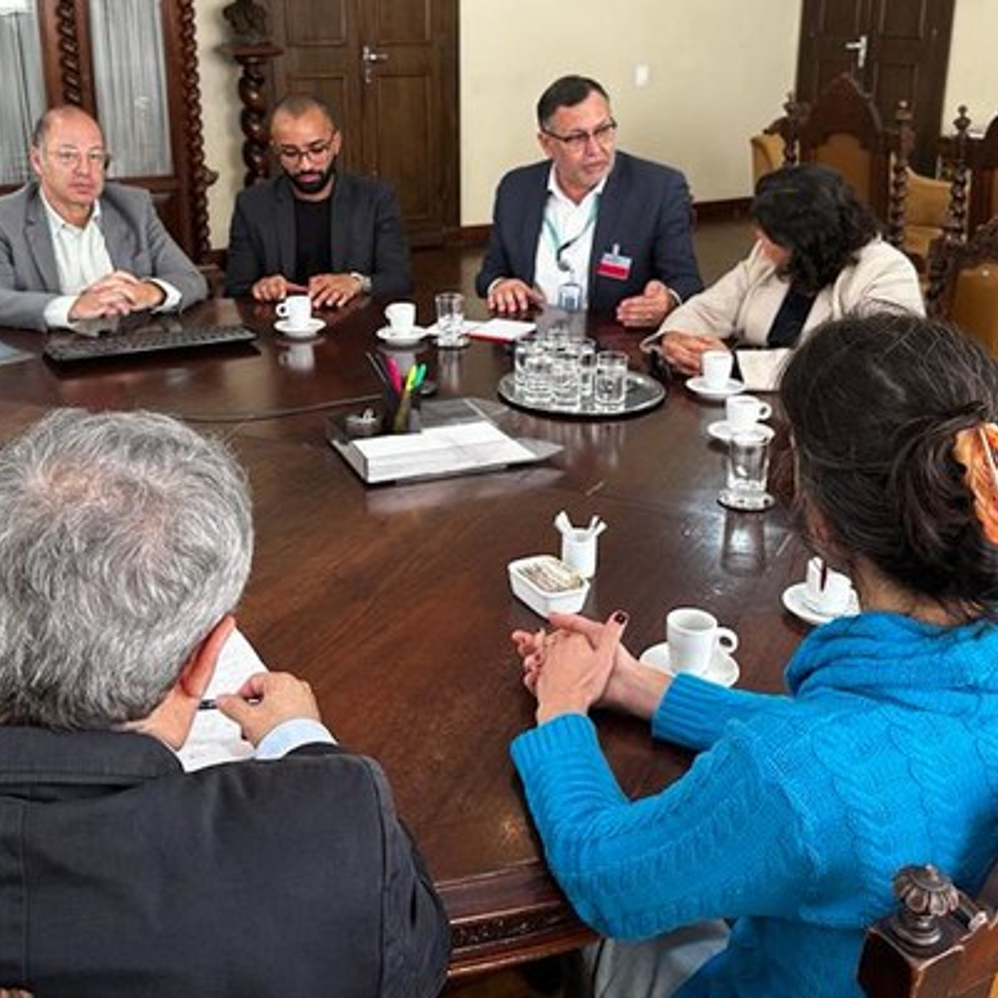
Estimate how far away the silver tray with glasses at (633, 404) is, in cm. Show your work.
Edges: (497, 396), (666, 394)
True size ≈ 31.1 cm
Size in pixels = √((666 - 497)² + (396 - 394)²) = 169 px
Focal length ≈ 1300 px
Depth = focal length × true size / size in pixels = 1300 × 31.1 / 169 = 239.2 cm
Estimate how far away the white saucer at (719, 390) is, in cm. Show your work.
Edges: (685, 387), (744, 390)
True size ≈ 11.3 cm
Size in pixels = √((744 - 685)² + (390 - 387)²) = 59 px
Depth = focal length × true size / size in pixels = 1300 × 11.3 / 59 = 249.0 cm
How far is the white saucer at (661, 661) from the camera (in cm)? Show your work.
Edges: (642, 653), (738, 675)
True size ≈ 10.9 cm
Size in pixels = √((738 - 642)² + (675 - 653)²) = 98 px
Depth = focal length × true size / size in pixels = 1300 × 10.9 / 98 = 144.6 cm
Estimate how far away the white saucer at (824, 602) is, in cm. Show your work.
Edges: (780, 600), (859, 610)
True size ≈ 9.6 cm
Size in pixels = √((859 - 780)² + (610 - 600)²) = 80 px
Depth = focal length × true size / size in pixels = 1300 × 9.6 / 80 = 156.0 cm
